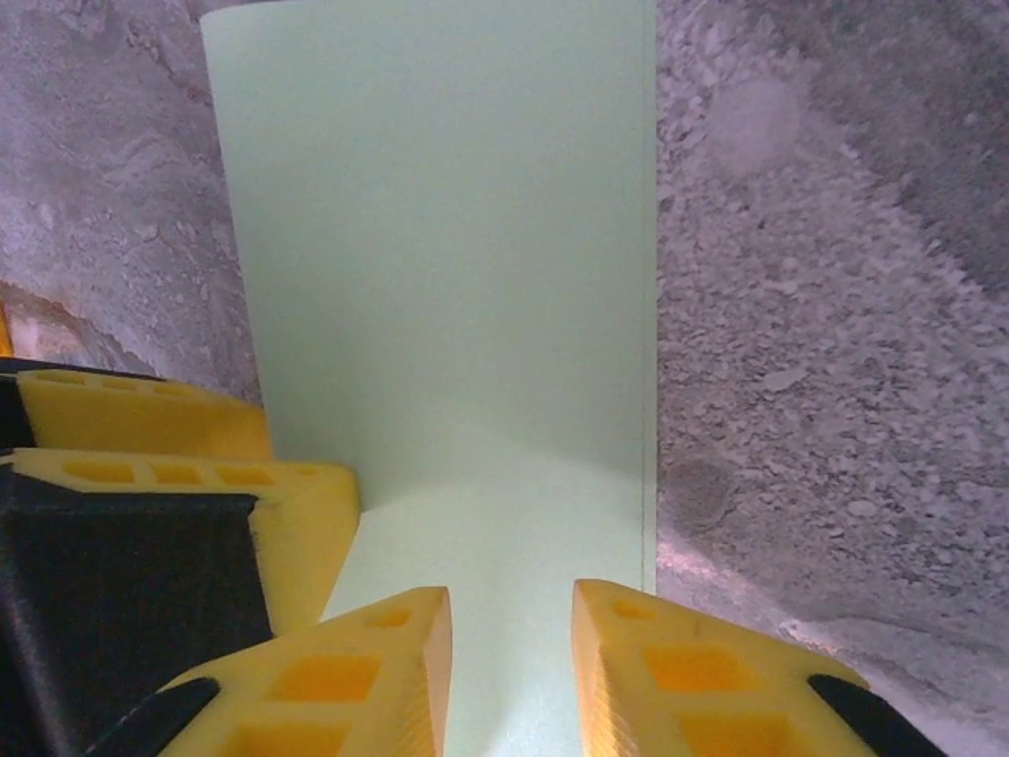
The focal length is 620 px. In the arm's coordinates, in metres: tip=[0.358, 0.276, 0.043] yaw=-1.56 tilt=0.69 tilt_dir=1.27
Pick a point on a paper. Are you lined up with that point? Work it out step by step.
Paper: pixel (439, 161)
Where the gripper would land if lowered straight down: (600, 543)
Gap right in the image ≈ -0.033 m
Gap up in the image ≈ 0.069 m
Image right, in the arm's axes = (cos(yaw), sin(yaw)) = (cos(-1.56), sin(-1.56)) = (0.011, -1.000)
Image up, in the arm's axes = (-sin(yaw), cos(yaw)) = (1.000, 0.011)
Move = gap right * image right + gap up * image up = -0.033 * (0.011, -1.000) + 0.069 * (1.000, 0.011) = (0.069, 0.034) m
Goal = tip + move = (0.358, 0.276) + (0.069, 0.034) = (0.427, 0.310) m
Distance to move = sqrt(0.069^2 + 0.034^2) = 0.077 m
Lined up (within 0.02 m)? 0.077 >= 0.02, so no
